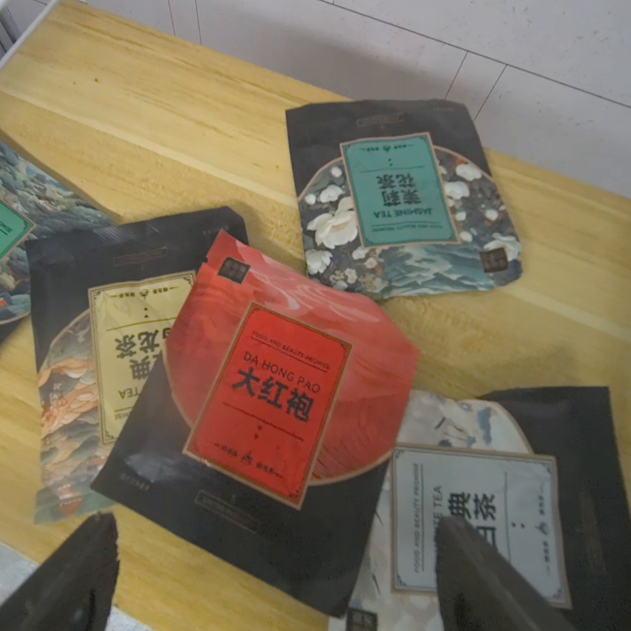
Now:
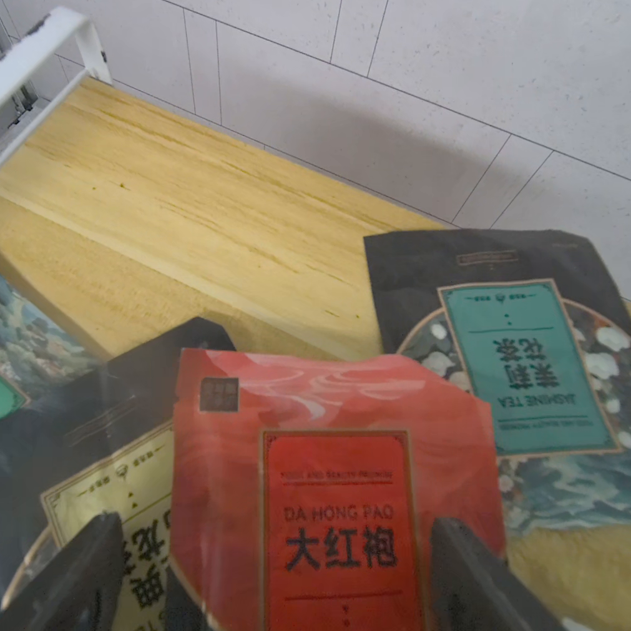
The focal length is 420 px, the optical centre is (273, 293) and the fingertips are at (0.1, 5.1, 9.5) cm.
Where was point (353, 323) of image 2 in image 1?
[273, 171]
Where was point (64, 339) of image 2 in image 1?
[58, 187]
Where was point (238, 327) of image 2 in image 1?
[187, 178]
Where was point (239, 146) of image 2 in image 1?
[188, 45]
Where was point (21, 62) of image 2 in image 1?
out of view
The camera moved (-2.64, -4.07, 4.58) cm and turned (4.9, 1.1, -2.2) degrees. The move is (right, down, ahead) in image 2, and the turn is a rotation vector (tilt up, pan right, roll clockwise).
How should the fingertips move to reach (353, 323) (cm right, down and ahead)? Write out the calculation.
In image 1: (273, 171)
Lens distortion: small, but non-square pixels can throw off triangulation
Depth ≈ 13.0 cm
Right of the camera = (x - centre x) × depth / focal length = (353 - 273) × 13.0 / 420 = 2.5 cm
Down from the camera = (y - centre y) × depth / focal length = (323 - 293) × 13.0 / 420 = 0.9 cm
Offset = (right, down, depth) - fingertips = (2.5, 0.9, 13.0) - (0.1, 5.1, 9.5) = (2.4, -4.2, 3.5) cm
If I closed now, would that point be between the fingertips? no
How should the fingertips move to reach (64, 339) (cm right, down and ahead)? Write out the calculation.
In image 1: (58, 187)
Lens distortion: small, but non-square pixels can throw off triangulation
Depth ≈ 12.1 cm
Right of the camera = (x - centre x) × depth / focal length = (64 - 273) × 12.1 / 420 = -6.0 cm
Down from the camera = (y - centre y) × depth / focal length = (339 - 293) × 12.1 / 420 = 1.3 cm
Offset = (right, down, depth) - fingertips = (-6.0, 1.3, 12.1) - (0.1, 5.1, 9.5) = (-6.1, -3.8, 2.6) cm
If I closed now, would that point be between the fingertips? no
